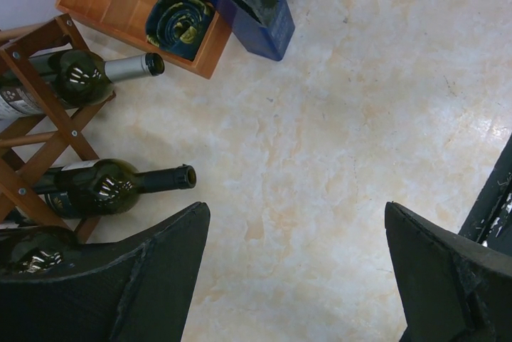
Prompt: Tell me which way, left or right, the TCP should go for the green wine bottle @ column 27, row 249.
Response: Left.

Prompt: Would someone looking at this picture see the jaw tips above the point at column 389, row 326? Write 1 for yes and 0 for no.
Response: 1.

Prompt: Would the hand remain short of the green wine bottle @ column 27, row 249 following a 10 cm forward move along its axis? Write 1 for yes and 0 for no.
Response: 0

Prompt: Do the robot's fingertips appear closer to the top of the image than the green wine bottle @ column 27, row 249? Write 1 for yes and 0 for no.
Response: 1.

